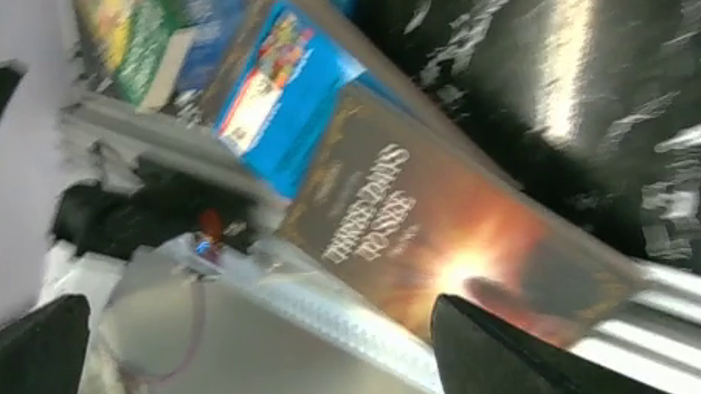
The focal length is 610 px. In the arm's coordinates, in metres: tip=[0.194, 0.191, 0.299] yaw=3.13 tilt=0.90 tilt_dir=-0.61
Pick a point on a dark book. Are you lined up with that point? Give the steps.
Dark book: pixel (394, 211)
Spot straight below the gripper: (637, 117)
Offset right in the image ≈ -0.117 m
Offset up in the image ≈ -0.074 m
Image right, in the arm's axes = (cos(yaw), sin(yaw)) = (cos(3.13), sin(3.13)) = (-1.000, 0.012)
Image up, in the arm's axes = (-sin(yaw), cos(yaw)) = (-0.012, -1.000)
Move = offset right × image right + offset up × image up = -0.117 × (-1.000, 0.012) + (-0.074) × (-0.012, -1.000) = (0.118, 0.073) m
New position = tip + move = (0.194, 0.191) + (0.118, 0.073) = (0.312, 0.264) m
Length of the move = √(0.118² + 0.073²) = 0.139 m
Lined up (within 0.02 m)? 0.139 ≥ 0.02, so no
